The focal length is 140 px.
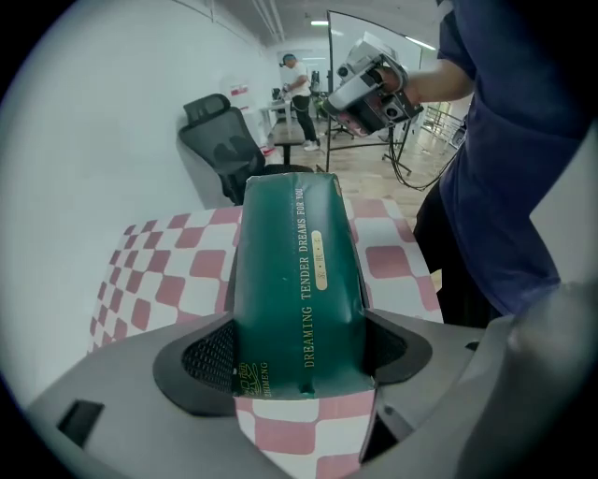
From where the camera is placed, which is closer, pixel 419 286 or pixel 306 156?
pixel 419 286

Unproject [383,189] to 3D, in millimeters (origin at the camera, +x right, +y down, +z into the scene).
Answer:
(970, -582, 1419)

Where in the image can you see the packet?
(298, 272)

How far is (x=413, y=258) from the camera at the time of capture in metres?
0.226

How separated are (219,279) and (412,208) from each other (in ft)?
5.691

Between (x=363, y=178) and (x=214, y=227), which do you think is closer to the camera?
(x=214, y=227)

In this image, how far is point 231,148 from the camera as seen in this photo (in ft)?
2.832

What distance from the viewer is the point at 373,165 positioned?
1.731 metres

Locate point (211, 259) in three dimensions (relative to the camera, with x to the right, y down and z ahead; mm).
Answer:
(-179, 40, 262)

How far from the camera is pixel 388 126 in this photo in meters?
0.181

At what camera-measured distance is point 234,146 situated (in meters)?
0.881

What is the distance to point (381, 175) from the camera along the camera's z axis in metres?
1.581

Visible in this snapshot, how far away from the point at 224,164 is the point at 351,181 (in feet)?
4.503

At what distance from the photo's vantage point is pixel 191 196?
0.822m

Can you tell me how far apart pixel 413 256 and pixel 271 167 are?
1121mm

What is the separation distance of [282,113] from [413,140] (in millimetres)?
3693

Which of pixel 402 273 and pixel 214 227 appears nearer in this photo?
pixel 402 273

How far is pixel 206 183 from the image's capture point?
3.138 feet
